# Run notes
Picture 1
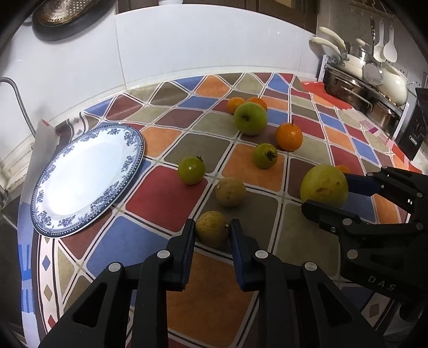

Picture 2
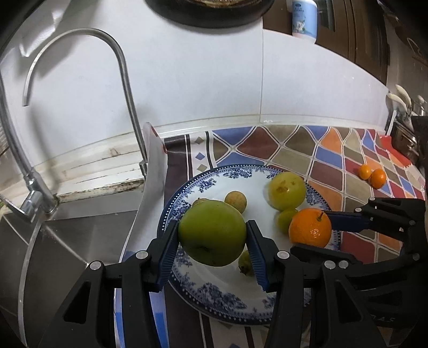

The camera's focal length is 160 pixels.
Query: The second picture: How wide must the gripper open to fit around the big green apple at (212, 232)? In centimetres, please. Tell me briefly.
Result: The big green apple at (212, 232) has a width of 4.5 centimeters.
